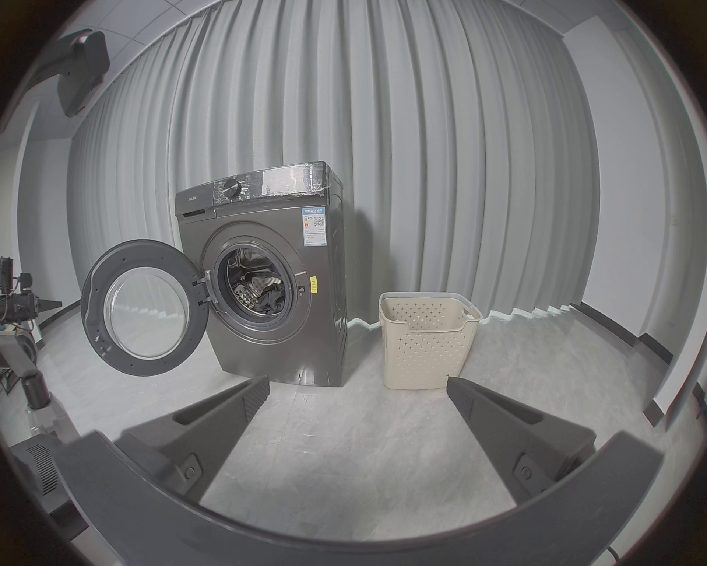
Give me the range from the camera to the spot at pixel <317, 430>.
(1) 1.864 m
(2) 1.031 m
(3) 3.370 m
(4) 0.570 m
4

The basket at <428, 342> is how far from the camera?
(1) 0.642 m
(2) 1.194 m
1

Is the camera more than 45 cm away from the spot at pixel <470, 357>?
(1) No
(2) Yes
2

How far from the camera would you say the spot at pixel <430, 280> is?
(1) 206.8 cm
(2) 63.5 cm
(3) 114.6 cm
3

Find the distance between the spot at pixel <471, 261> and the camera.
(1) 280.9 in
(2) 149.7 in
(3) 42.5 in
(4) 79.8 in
3

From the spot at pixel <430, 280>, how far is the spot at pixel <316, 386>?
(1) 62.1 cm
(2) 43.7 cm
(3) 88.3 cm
3

